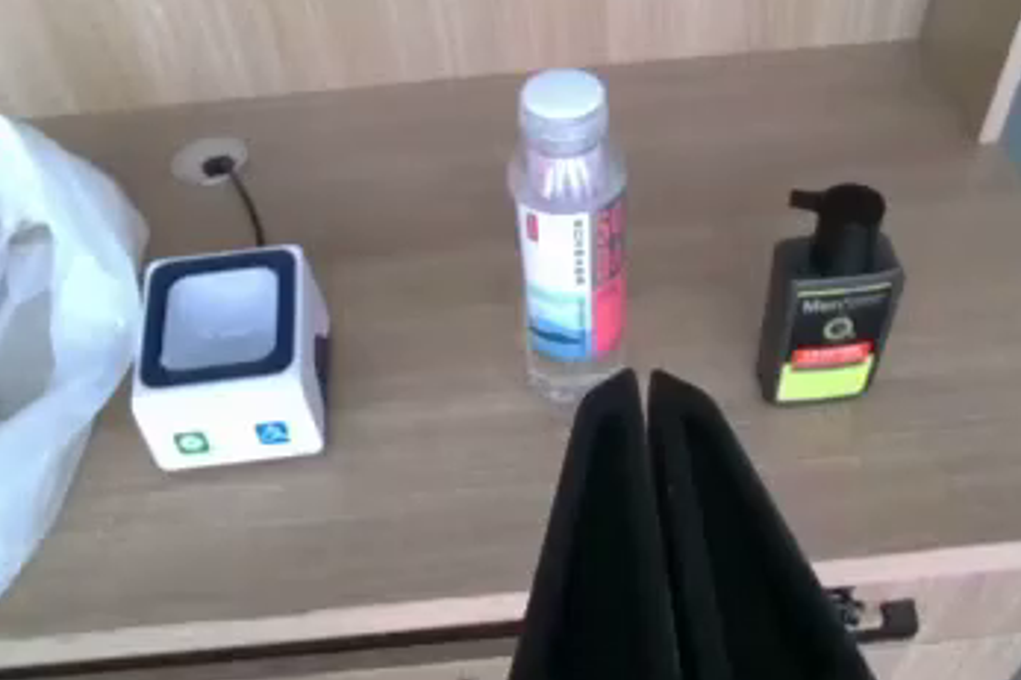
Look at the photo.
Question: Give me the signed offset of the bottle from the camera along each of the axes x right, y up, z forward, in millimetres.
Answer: (4, 134, 455)

